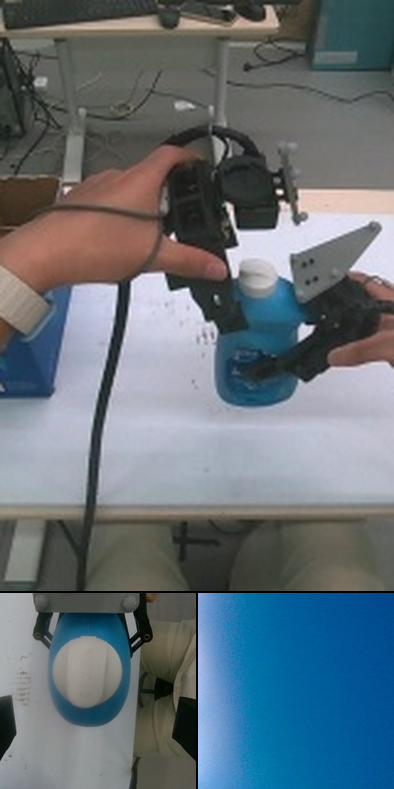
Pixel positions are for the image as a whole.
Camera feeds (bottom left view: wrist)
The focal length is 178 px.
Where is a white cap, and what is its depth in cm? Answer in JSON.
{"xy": [86, 672], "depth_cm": 9.1}
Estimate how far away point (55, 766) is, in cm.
36.9
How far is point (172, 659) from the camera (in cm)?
46.5
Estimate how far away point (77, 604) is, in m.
0.093
